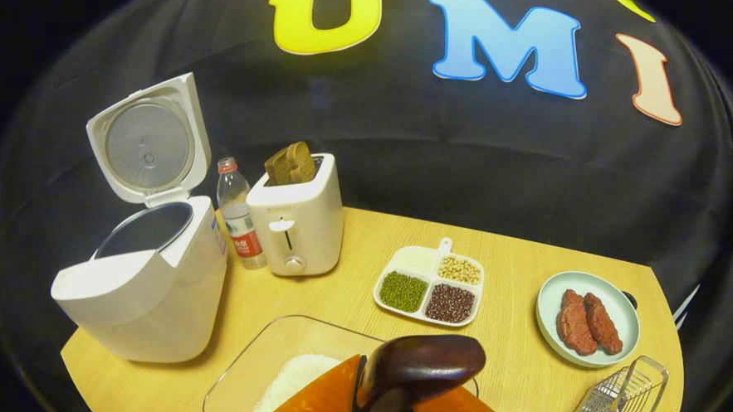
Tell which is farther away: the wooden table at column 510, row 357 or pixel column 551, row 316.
pixel column 551, row 316
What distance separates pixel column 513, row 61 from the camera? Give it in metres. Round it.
0.42 m
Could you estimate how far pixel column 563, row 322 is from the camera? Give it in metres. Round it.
0.26 m
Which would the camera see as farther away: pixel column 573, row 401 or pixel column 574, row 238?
pixel column 574, row 238
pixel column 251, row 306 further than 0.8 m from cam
no
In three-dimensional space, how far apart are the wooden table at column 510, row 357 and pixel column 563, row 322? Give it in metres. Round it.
0.10 m
